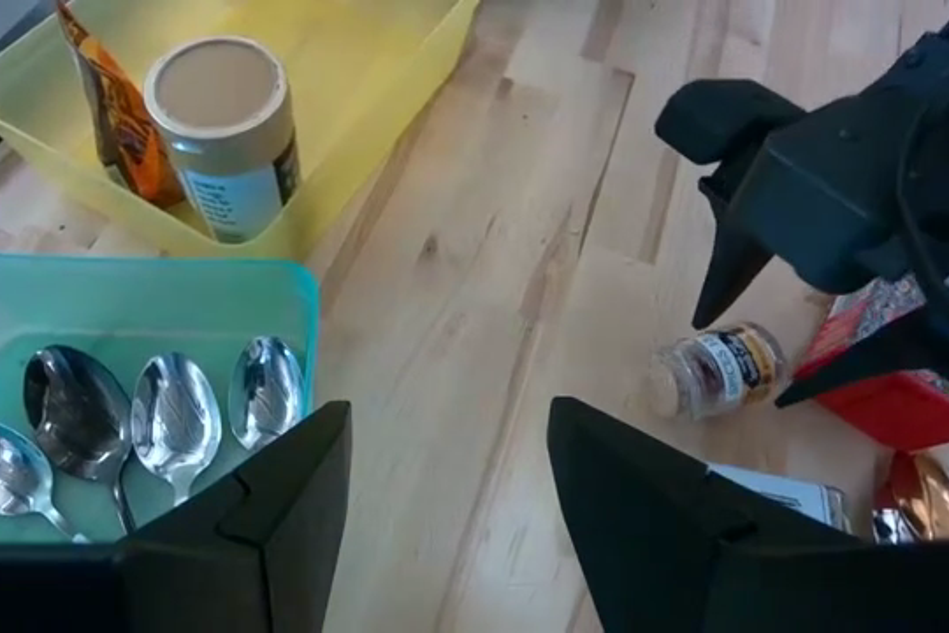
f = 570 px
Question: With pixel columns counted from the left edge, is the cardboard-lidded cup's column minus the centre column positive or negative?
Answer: Negative.

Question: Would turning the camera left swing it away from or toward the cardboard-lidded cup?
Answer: Toward.

